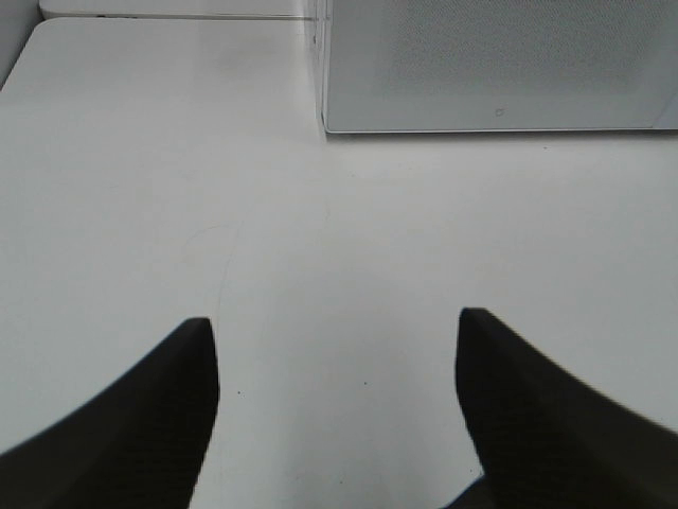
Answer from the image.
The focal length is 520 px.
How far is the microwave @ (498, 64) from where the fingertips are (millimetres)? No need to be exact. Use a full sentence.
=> The separation between the fingertips and the microwave @ (498, 64) measures 397mm.
